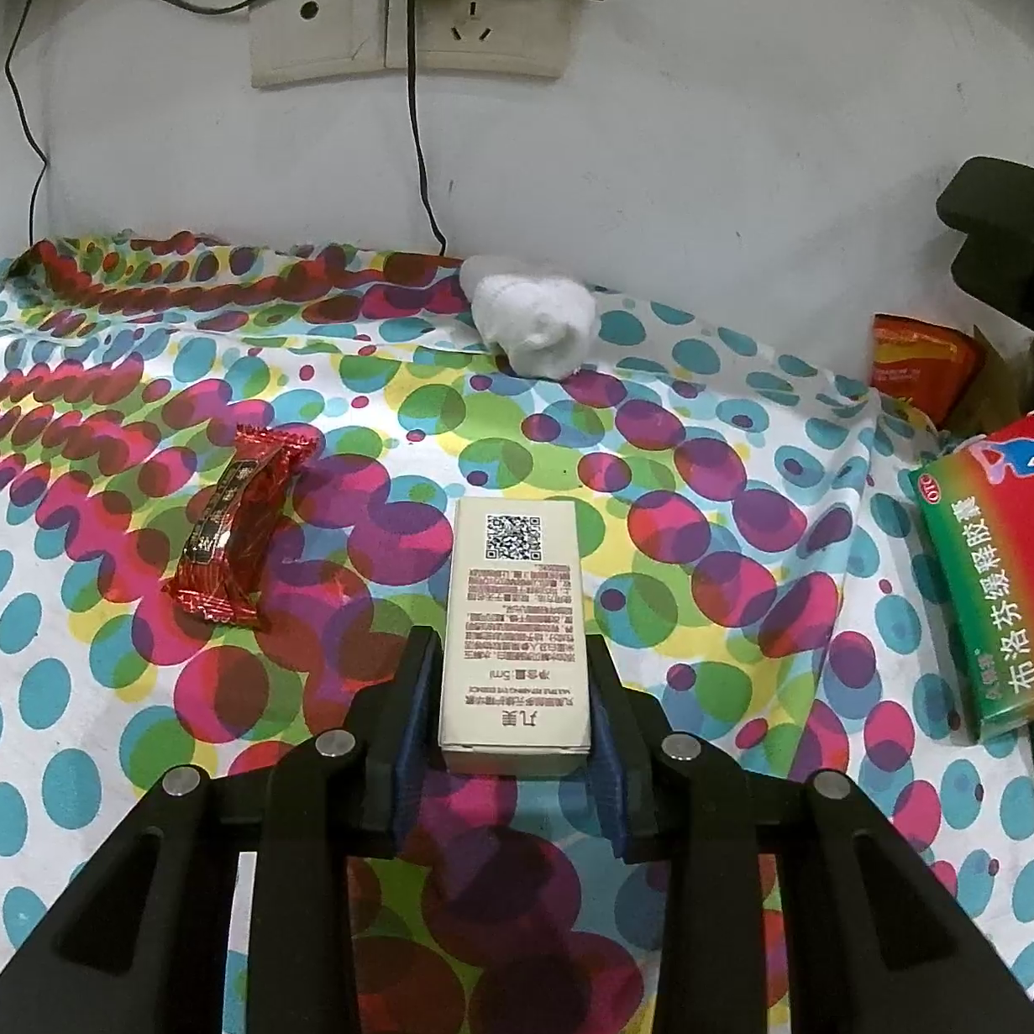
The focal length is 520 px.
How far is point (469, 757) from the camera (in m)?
0.093
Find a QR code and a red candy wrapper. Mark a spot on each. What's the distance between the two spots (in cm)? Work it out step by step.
QR code: pixel (512, 535), depth ~ 11.8 cm
Red candy wrapper: pixel (213, 585), depth ~ 12.3 cm
Gap in the image plane ~ 8.2 cm
Depth gap = 12.3 - 11.8 = 0.5 cm
Distance = sqrt(gap in the image plane**2 + depth gap**2) = sqrt(8.2**2 + 0.5**2) = 8.2 cm
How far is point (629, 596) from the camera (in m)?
0.145
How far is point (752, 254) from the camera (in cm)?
21.5
